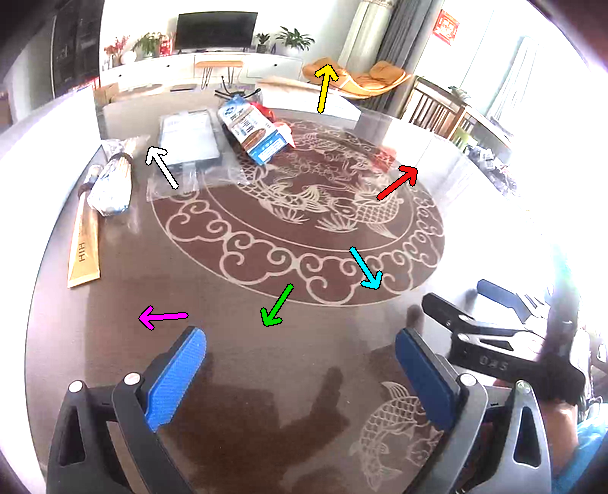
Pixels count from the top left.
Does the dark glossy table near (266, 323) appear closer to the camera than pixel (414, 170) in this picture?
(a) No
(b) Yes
(b) Yes
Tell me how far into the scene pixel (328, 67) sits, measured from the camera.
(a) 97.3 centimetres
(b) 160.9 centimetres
(b) 160.9 centimetres
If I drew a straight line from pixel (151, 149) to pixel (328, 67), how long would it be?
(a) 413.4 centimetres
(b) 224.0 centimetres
(b) 224.0 centimetres
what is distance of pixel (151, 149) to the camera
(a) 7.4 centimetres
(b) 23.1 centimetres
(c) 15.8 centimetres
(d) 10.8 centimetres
(b) 23.1 centimetres
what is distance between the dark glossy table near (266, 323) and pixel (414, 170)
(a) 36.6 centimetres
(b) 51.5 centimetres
(a) 36.6 centimetres
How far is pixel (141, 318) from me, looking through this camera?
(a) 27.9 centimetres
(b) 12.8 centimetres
(b) 12.8 centimetres
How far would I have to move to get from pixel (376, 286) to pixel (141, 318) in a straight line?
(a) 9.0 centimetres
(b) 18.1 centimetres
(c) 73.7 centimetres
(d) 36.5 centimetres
(b) 18.1 centimetres
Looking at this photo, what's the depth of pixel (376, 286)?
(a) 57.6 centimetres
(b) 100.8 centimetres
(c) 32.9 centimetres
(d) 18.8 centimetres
(d) 18.8 centimetres
